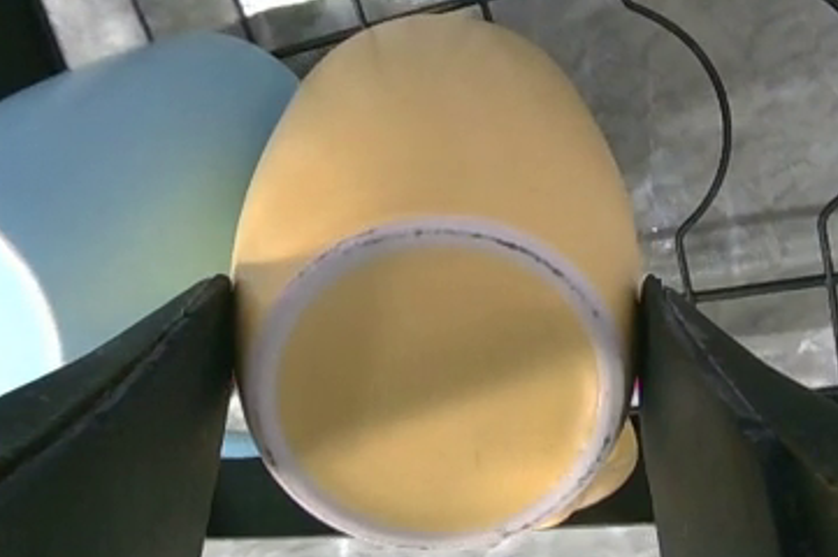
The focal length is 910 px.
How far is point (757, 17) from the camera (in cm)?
23.7
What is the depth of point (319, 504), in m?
0.14
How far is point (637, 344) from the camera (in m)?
0.14
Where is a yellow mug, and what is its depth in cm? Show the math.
Position in the image: (437, 302)
Edge pixels: (235, 280), (639, 280)
Span in the image = 639 − 235 = 404 px
Physical span ≈ 6.1 cm
Distance = focal length × physical span ÷ span in the image = 910 × 6.1 ÷ 404 = 13.7 cm
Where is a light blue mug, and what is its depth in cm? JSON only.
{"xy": [54, 221], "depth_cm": 17.8}
